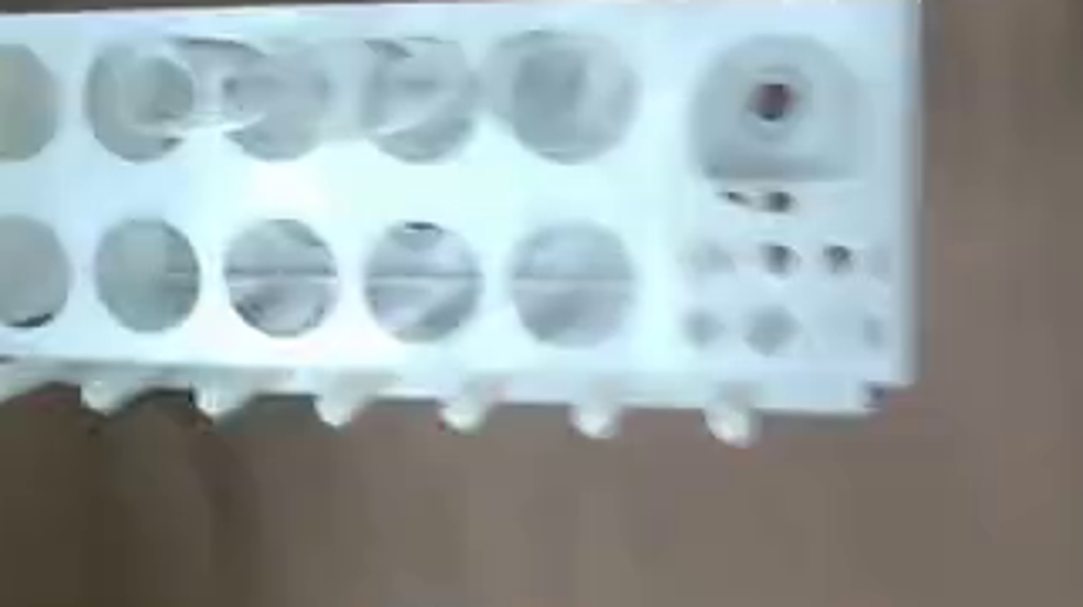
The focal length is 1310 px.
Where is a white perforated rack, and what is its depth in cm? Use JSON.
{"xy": [605, 210], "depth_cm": 23.5}
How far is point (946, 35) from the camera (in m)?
0.310
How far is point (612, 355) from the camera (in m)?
0.239
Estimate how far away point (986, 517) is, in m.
0.324
